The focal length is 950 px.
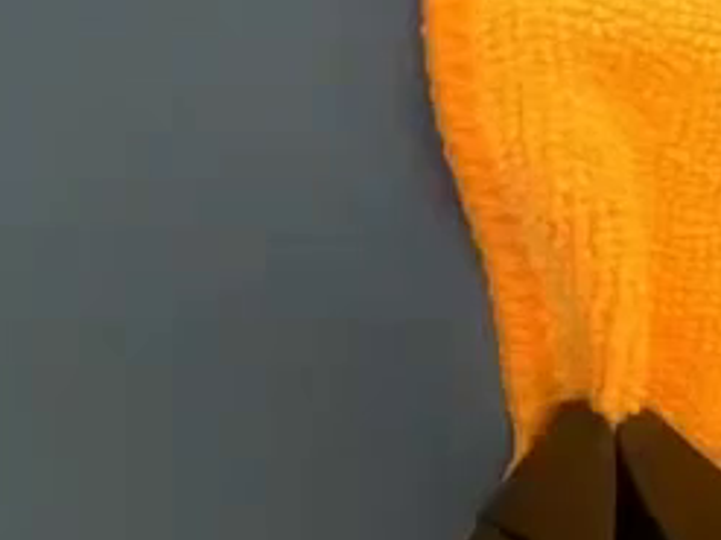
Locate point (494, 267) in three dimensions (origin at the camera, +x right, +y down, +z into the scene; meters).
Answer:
(0.016, 0.000, 0.113)

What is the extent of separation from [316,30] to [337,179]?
1.8cm

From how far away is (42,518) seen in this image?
115mm

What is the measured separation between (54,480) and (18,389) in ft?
0.04

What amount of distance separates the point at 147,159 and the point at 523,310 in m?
0.05

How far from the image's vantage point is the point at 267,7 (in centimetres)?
11.6

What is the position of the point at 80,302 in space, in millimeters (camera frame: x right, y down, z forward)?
(-32, 4, 116)

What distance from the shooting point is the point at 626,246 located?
11.0 cm

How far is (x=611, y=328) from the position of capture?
109mm

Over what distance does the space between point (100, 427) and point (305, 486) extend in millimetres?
25

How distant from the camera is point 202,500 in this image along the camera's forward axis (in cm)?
11.3

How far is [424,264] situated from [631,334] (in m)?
0.03

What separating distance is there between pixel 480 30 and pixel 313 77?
0.067 ft

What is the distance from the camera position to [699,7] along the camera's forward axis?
109 millimetres

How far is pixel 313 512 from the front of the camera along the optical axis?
11.2cm

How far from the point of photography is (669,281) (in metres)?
0.11

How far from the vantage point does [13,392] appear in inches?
4.56

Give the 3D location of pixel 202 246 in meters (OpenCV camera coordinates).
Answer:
(-0.018, -0.003, 0.115)
